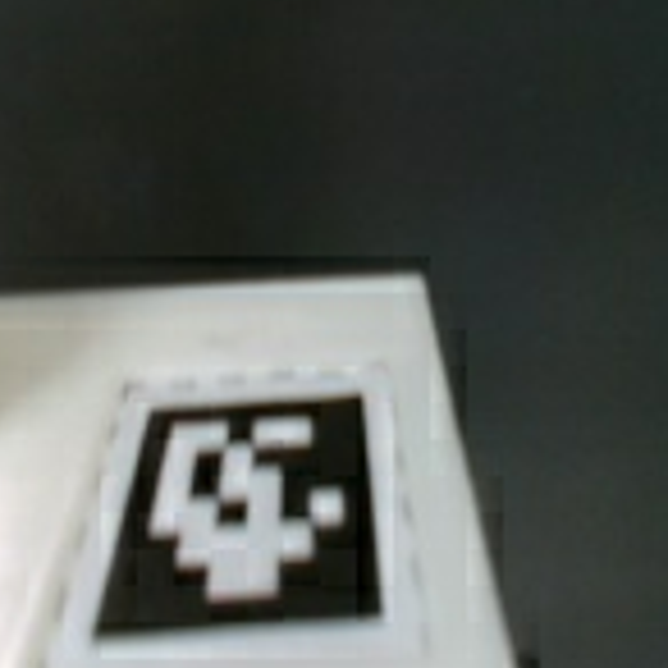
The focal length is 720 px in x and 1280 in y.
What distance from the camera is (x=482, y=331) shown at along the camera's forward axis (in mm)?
146

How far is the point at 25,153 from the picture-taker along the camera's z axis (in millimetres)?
134

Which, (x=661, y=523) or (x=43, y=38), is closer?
(x=43, y=38)

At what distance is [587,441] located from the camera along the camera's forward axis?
15.2 centimetres

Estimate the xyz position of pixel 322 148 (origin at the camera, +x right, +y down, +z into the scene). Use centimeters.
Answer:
(-0.2, -2.0, 13.7)

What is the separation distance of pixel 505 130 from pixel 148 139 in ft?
0.222

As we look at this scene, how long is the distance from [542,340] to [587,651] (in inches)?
1.71

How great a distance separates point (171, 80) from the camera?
0.133m

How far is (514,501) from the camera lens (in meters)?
0.153

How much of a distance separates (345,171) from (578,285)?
0.161 ft

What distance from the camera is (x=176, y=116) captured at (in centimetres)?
13.5

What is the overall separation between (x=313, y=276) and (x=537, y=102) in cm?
4.7

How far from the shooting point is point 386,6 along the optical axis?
0.133m

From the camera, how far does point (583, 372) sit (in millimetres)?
149

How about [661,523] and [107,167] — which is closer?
[107,167]

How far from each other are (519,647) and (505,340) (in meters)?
0.041

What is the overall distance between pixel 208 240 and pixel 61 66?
0.104 feet

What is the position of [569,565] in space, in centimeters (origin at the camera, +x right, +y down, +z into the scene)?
(5.1, 2.8, 15.7)

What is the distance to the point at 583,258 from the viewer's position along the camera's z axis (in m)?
0.144

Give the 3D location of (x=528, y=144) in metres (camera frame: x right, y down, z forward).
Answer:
(0.037, -0.021, 0.139)
